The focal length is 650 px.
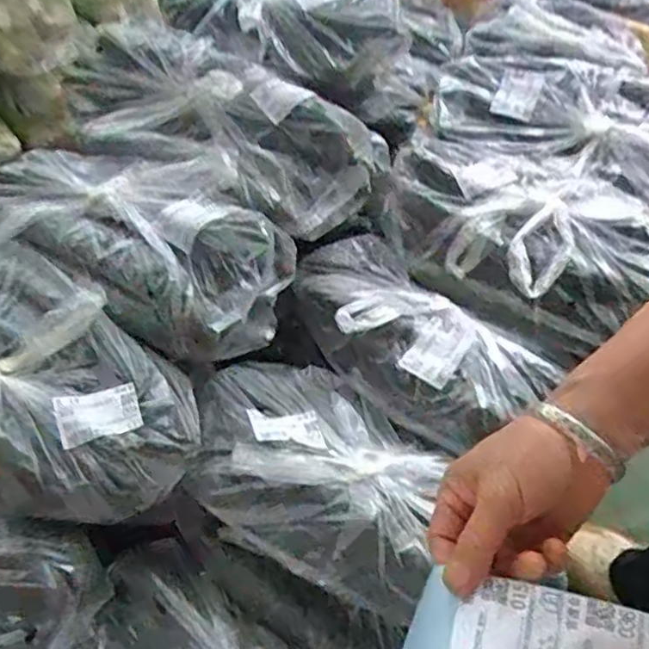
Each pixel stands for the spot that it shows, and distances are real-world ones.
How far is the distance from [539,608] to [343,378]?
34.4cm

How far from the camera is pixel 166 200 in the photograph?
25.86 inches

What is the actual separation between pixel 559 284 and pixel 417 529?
0.984ft

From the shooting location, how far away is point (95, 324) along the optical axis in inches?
23.08

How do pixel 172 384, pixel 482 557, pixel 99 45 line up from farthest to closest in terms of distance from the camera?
pixel 99 45 > pixel 172 384 > pixel 482 557

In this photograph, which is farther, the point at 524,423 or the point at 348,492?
the point at 348,492

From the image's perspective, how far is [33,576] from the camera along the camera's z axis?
0.514 m

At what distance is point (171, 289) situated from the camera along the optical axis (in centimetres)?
60.8

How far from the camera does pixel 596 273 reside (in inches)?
26.28

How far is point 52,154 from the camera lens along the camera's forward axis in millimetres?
699

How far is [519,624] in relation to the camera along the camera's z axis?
1.071ft

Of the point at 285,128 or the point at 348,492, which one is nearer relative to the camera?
the point at 348,492

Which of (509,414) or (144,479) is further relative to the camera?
(509,414)

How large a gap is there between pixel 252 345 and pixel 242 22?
0.384 meters

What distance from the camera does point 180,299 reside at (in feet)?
1.972

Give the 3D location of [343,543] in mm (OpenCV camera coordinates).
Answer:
(16, 182, 525)

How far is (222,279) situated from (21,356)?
19.6cm

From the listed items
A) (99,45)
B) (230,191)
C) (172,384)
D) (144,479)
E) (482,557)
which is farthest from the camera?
(99,45)

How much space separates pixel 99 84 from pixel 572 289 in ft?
1.863

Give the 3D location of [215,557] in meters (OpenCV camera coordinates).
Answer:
(-0.101, 0.217, 0.584)

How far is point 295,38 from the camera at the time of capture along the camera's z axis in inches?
30.22

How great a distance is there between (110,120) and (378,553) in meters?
0.540

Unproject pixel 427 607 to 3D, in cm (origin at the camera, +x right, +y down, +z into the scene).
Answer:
(6.0, 16.5, 36.6)
